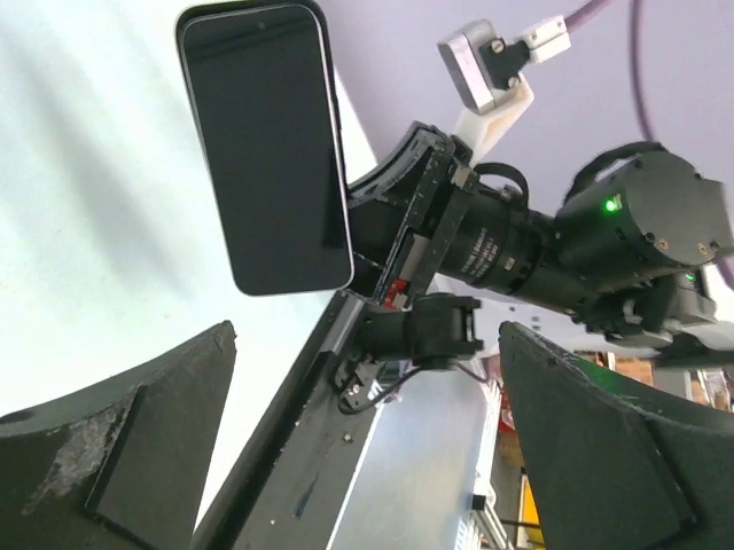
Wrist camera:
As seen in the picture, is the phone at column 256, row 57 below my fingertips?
no

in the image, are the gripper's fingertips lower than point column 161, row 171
yes

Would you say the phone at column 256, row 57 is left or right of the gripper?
left

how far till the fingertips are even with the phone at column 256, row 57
around 14.0 cm

